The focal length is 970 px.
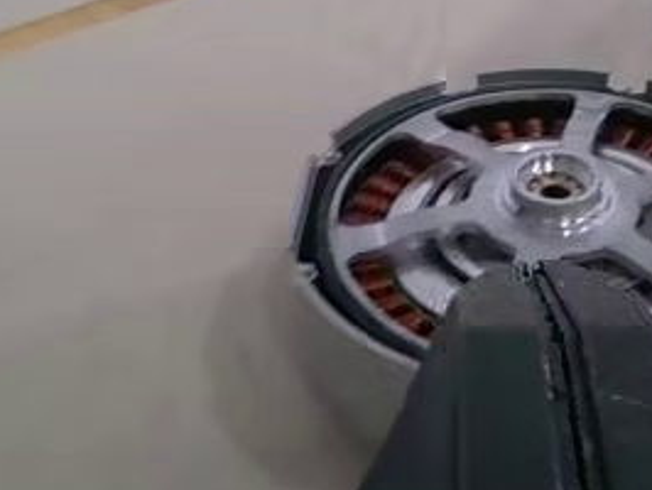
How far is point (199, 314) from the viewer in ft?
0.610

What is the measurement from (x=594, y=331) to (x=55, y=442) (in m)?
0.116

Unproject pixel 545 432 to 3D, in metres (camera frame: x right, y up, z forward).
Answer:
(0.015, -0.013, 0.065)

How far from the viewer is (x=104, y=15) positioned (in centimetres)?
29.1

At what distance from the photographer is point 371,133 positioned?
180 millimetres

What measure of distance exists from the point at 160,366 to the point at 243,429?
2.3 centimetres

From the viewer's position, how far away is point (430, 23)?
0.888 feet

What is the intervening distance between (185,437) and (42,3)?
0.184m

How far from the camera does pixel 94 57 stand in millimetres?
272

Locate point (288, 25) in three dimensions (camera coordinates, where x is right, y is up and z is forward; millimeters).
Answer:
(-11, 64, 277)

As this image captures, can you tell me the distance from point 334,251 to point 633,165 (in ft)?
0.191

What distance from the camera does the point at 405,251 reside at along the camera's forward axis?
0.163 m

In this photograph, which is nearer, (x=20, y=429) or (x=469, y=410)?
(x=469, y=410)

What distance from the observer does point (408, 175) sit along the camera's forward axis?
176 millimetres

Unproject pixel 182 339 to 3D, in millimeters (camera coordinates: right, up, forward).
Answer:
(-26, -17, 182)

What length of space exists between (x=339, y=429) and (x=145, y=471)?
0.104ft

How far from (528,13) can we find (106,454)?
174mm

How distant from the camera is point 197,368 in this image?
6.90 inches

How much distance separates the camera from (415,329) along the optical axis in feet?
0.490
